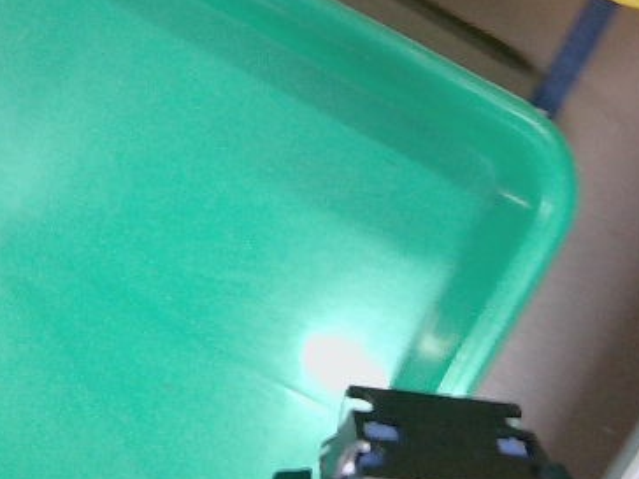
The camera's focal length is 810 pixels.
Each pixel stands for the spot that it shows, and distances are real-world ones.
Q1. What's the distance between the point at (492, 297) and the point at (97, 392)?
A1. 5.8 inches

Q2. distance the point at (364, 162) and the point at (234, 169)
A2. 1.7 inches

Q3. 5 inches: is the point at (364, 162) farther than that from the camera?
A3. yes

Q4. How far is the point at (97, 392) from where the picture was taken?
A4. 11.9 inches

Q5. farther from camera: the point at (160, 34) or the point at (39, 464)?
A5. the point at (39, 464)

